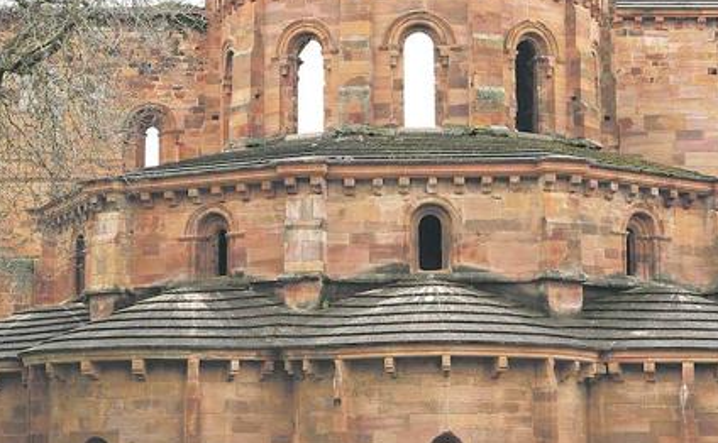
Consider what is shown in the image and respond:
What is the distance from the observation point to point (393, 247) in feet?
121

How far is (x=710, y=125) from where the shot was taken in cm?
4714

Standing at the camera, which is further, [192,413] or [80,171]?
[80,171]

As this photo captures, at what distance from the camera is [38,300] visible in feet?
150

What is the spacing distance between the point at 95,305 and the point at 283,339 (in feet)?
18.2

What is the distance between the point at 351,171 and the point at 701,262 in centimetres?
808

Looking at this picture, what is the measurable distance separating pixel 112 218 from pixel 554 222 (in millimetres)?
9560

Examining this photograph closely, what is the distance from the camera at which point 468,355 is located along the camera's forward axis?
33.3 metres

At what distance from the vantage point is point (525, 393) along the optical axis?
33849 mm

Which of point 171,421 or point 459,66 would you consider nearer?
point 171,421

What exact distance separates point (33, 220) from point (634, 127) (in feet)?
53.0

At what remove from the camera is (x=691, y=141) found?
47181 mm

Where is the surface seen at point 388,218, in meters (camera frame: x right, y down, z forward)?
(0.61, -0.05, 36.81)

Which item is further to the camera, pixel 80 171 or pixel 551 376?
pixel 80 171

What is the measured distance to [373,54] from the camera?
40.5m

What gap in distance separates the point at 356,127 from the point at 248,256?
4461 mm

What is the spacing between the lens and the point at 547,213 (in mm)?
36381

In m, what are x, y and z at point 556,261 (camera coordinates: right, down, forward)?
(4.01, 0.81, 36.36)

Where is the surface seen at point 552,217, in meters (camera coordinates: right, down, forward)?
(3.95, -0.09, 36.38)

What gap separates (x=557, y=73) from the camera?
1635 inches

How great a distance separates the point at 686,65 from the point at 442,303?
15.7 metres
